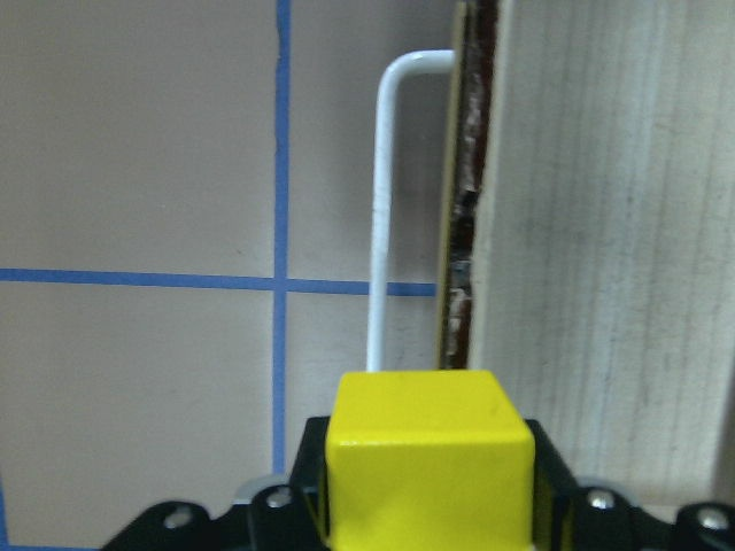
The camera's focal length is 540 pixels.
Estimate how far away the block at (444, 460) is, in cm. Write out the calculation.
Actual span ~ 5.0 cm
Edge pixels: (326, 460), (532, 460)
Apparent span = 532 - 326 = 206 px
Distance = focal length * actual span / apparent span = 540 * 5.0 / 206 = 13.1 cm
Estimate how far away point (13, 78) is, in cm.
37.8
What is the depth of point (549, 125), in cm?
26.1
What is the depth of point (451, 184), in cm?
21.6
